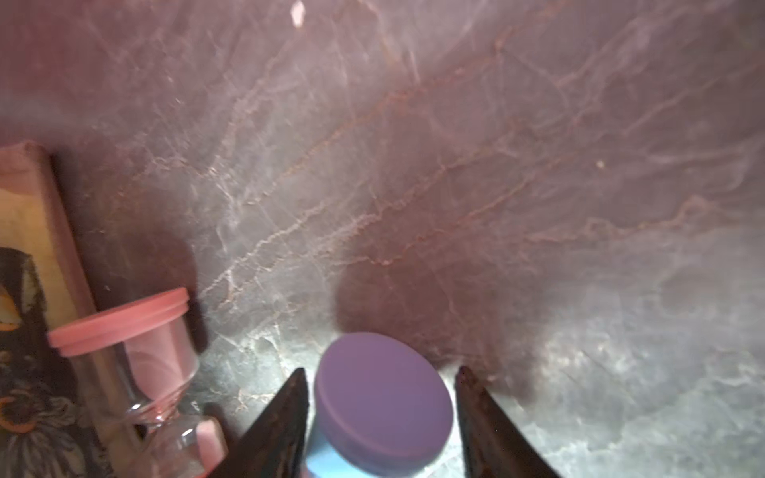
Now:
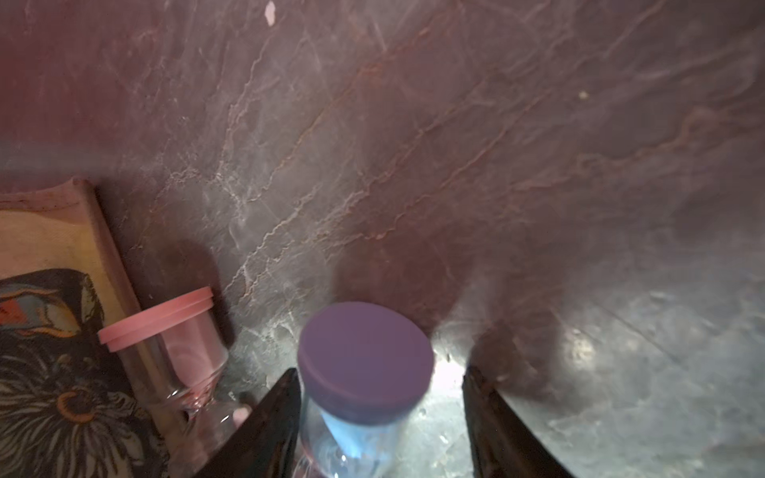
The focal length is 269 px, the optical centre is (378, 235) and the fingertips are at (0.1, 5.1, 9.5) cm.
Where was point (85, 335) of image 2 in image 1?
[27, 329]
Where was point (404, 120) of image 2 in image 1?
[428, 153]
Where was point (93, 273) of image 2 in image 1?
[38, 254]
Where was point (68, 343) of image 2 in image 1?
[8, 337]
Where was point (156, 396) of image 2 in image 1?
[107, 404]
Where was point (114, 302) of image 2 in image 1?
[62, 290]
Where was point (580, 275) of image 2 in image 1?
[575, 327]
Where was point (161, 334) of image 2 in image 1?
[128, 340]
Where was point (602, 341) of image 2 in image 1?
[585, 387]
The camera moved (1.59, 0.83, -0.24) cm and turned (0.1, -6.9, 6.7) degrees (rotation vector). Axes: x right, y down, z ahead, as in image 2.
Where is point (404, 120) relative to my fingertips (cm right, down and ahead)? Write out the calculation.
Match in image 1: (428, 153)
Lens distortion: small
With the camera's turn undone = (428, 153) rotated by (-0.1, 6.9, -6.7) degrees = (452, 144)
Parallax in x = 452 - 404 = 48 px
Pixels from centre = 452 - 378 = 74 px
Depth = (focal length · move right - pixels from centre · move ahead) / parallax = (269 · 1.59 - 74 · (-0.24)) / 48 = (427.71 - (-17.76)) / 48 = 445.47 / 48 = 9.3 cm
Right of the camera ≈ 0.9 cm
Down from the camera ≈ -3.7 cm
From the fingertips = (right, down, depth) - fingertips = (0.9, -3.7, 9.3) - (0.1, 5.1, 9.5) = (0.8, -8.8, -0.2) cm
Between the fingers? no
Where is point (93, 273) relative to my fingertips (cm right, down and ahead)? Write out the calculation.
Match in image 1: (38, 254)
Lens distortion: small
With the camera's turn undone = (38, 254) rotated by (-0.1, 6.9, -6.7) degrees = (115, 285)
Parallax in x = 115 - 93 = 22 px
Pixels from centre = 115 - 378 = -263 px
Depth = (focal length · move right - pixels from centre · move ahead) / parallax = (269 · 1.59 - (-263) · (-0.24)) / 22 = (427.71 - 63.12) / 22 = 364.59 / 22 = 16.6 cm
Right of the camera = (x - centre x) · depth / focal length = (93 - 378) · 16.6 / 269 = -17.6 cm
Down from the camera = (y - centre y) · depth / focal length = (273 - 235) · 16.6 / 269 = 2.3 cm
From the fingertips = (right, down, depth) - fingertips = (-17.6, 2.3, 16.6) - (0.1, 5.1, 9.5) = (-17.7, -2.8, 7.1) cm
Between the fingers? no
